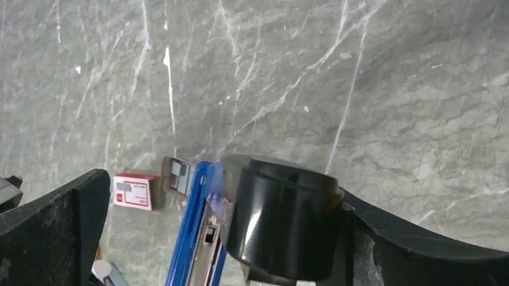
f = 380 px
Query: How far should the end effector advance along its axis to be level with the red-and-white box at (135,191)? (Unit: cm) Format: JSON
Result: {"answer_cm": 15.3}
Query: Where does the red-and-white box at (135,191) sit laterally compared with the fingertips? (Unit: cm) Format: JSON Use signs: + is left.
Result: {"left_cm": 9.3}
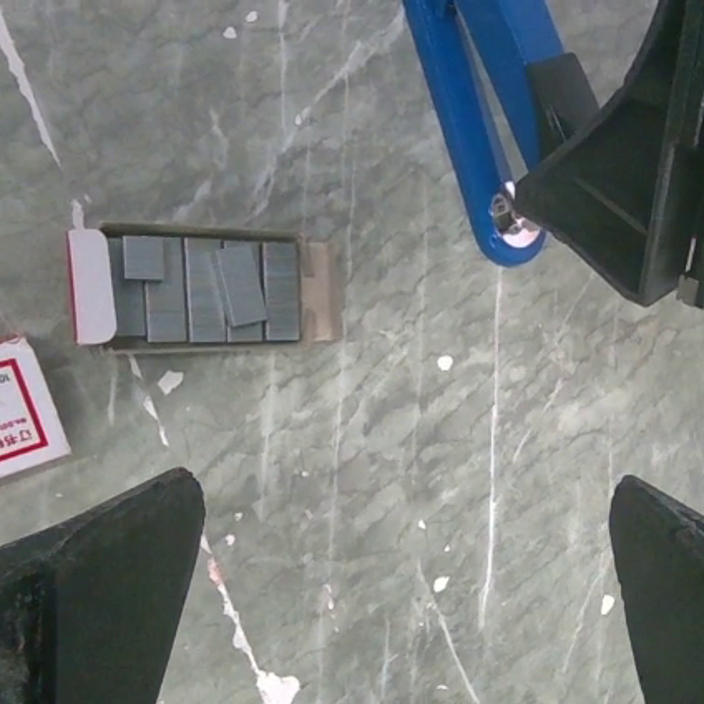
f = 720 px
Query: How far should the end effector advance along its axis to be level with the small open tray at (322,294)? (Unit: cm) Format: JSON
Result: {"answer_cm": 11.6}
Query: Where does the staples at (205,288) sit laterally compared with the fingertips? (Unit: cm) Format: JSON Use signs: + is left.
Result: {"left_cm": 7.1}
